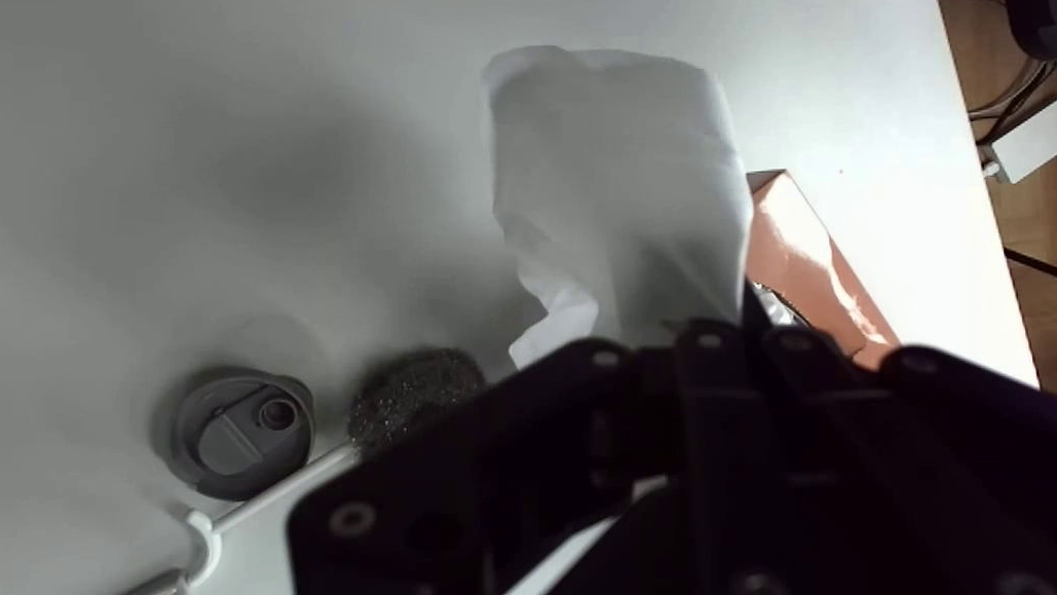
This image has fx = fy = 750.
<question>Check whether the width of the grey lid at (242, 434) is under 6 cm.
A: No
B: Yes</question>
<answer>A</answer>
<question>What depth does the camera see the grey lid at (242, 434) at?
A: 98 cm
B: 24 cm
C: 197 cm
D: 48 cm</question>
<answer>D</answer>
